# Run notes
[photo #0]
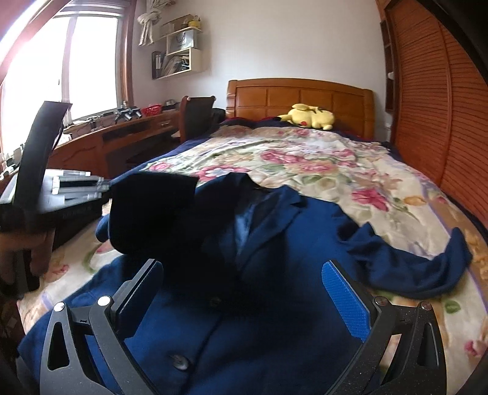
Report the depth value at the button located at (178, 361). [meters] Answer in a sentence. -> The button located at (178, 361) has a depth from the camera of 0.149 m.
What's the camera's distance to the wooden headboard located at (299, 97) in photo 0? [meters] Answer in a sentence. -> The camera's distance to the wooden headboard located at (299, 97) in photo 0 comes out to 1.444 m.
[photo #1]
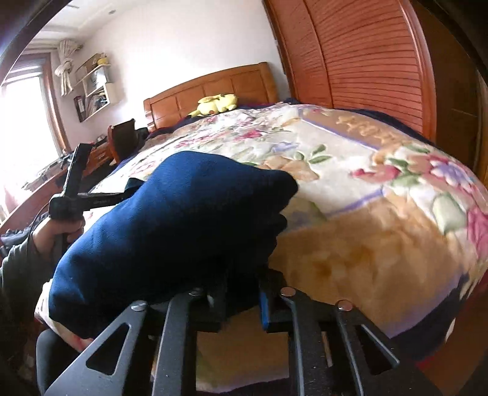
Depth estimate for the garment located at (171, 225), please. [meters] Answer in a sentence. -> The garment located at (171, 225) appears at a camera distance of 0.095 m.
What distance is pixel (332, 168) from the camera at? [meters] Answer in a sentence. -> Pixel (332, 168) sits 0.311 m from the camera.
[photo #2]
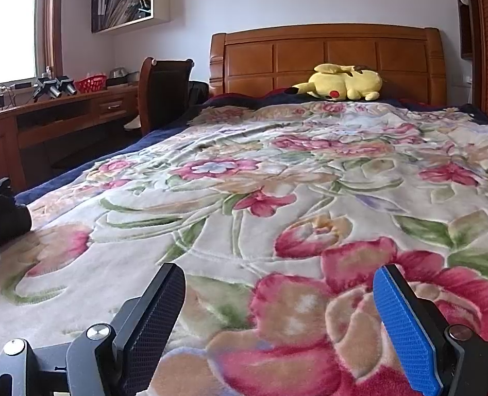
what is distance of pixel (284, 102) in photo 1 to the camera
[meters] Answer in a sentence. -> Seen from the camera, pixel (284, 102) in photo 1 lies at a depth of 1.426 m.
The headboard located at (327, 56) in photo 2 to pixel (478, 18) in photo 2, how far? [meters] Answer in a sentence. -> A straight line from the headboard located at (327, 56) in photo 2 to pixel (478, 18) in photo 2 would be 0.862 m long.
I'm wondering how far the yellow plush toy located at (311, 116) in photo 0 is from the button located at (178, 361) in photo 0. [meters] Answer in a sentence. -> The button located at (178, 361) in photo 0 and the yellow plush toy located at (311, 116) in photo 0 are 1.586 m apart.
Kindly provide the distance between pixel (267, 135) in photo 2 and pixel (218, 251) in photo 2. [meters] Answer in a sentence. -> The straight-line distance between pixel (267, 135) in photo 2 and pixel (218, 251) in photo 2 is 0.754 m.
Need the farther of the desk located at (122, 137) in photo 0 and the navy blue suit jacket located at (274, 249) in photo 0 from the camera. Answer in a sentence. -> Between the navy blue suit jacket located at (274, 249) in photo 0 and the desk located at (122, 137) in photo 0, the one that lies farther from the camera is the desk.
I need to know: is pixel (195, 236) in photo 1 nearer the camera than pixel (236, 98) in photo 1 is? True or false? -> true
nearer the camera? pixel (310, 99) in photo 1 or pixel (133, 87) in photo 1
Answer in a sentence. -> Comparing how far pixel (310, 99) in photo 1 and pixel (133, 87) in photo 1 are from the camera, the nearer is pixel (310, 99) in photo 1.
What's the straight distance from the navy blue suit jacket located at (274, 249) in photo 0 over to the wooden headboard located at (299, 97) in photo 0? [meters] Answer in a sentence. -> The wooden headboard located at (299, 97) in photo 0 lies at a distance from the navy blue suit jacket located at (274, 249) in photo 0 of about 1.601 m.
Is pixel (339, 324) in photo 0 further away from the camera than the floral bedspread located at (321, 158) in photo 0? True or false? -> false
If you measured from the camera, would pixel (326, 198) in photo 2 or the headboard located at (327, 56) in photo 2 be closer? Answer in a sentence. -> Comparing pixel (326, 198) in photo 2 and the headboard located at (327, 56) in photo 2, the smaller distance from the camera belongs to pixel (326, 198) in photo 2.
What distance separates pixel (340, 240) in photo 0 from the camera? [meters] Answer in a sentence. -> Along the camera's viewing axis, pixel (340, 240) in photo 0 is 0.293 m out.
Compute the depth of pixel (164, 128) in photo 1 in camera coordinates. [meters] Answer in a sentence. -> From where the picture was taken, pixel (164, 128) in photo 1 is about 1.615 m away.
